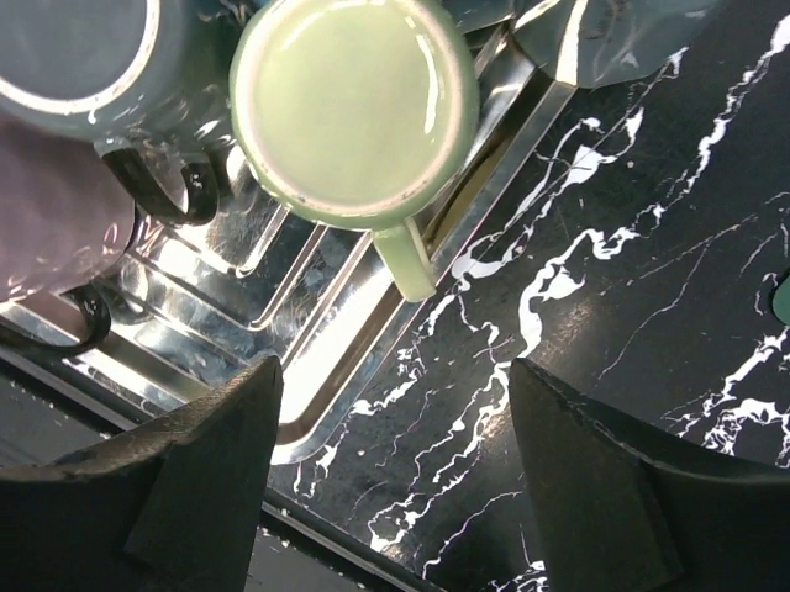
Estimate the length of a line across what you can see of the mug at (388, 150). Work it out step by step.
Real span ≈ 7.2 cm
Opposite edges: (243, 150), (467, 150)
Span in pixels = 467 - 243 = 224 px
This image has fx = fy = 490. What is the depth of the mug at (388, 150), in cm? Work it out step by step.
Distance from the camera = focal length * real span / span in pixels = 490 * 7.2 / 224 = 15.8 cm
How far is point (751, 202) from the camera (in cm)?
24.1
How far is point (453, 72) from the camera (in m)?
0.148
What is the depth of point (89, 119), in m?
0.155
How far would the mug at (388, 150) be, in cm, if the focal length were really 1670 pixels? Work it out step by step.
Distance from the camera = focal length * real span / span in pixels = 1670 * 7.2 / 224 = 53.7 cm
